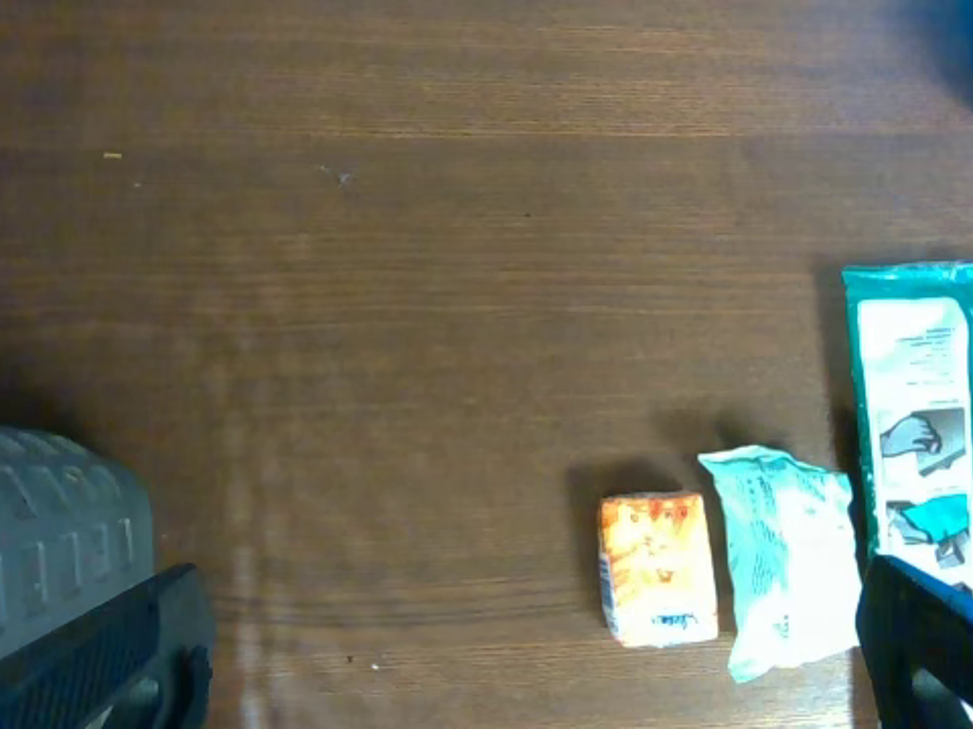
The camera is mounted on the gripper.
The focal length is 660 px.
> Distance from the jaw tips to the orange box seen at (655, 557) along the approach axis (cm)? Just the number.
18.7
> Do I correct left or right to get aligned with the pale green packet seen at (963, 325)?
right
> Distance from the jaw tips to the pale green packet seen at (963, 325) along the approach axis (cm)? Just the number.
26.6
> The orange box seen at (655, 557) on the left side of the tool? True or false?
False.
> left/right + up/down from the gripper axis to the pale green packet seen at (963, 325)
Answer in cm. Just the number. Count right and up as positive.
[23.6, -6.7]
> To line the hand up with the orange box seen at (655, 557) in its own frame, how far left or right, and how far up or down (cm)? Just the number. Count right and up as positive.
[6.0, -16.3]
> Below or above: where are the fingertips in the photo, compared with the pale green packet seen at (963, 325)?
Below.
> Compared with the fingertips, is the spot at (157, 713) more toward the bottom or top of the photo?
Bottom.
